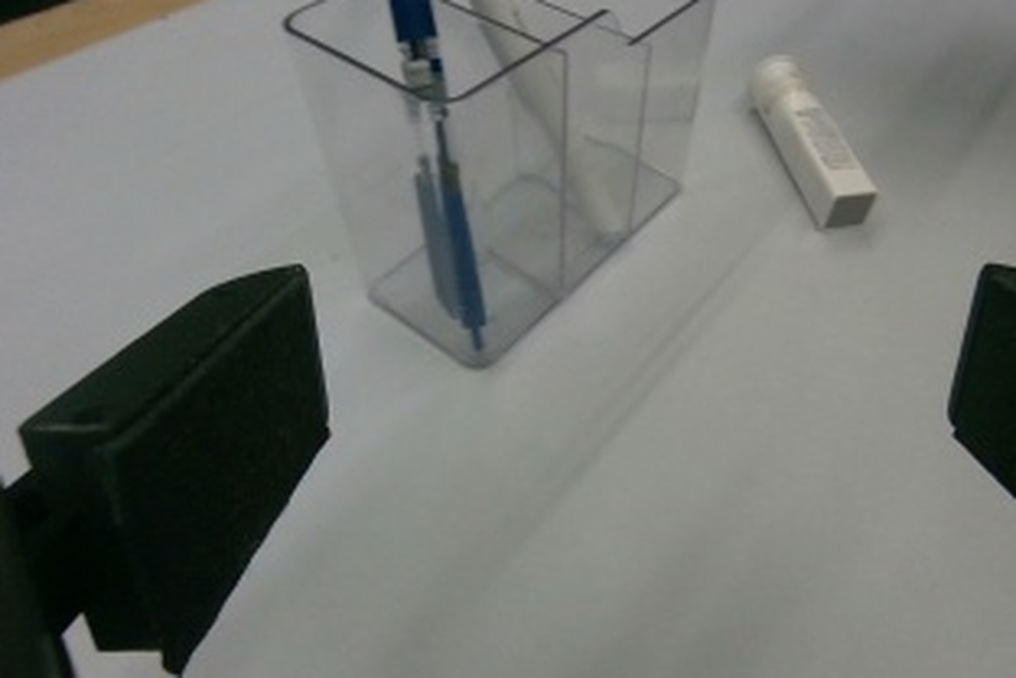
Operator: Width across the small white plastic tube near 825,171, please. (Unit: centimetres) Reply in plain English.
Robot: The true width of the small white plastic tube near 825,171 is 2.4 cm.
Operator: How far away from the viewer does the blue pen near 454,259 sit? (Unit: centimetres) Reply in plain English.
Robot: The distance from the camera to the blue pen near 454,259 is 20.2 cm.
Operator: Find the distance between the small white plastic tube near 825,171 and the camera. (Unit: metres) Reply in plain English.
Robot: Along the camera's viewing axis, the small white plastic tube near 825,171 is 0.278 m out.
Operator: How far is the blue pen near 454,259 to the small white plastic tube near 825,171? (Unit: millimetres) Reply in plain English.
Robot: A straight line from the blue pen near 454,259 to the small white plastic tube near 825,171 would be 157 mm long.
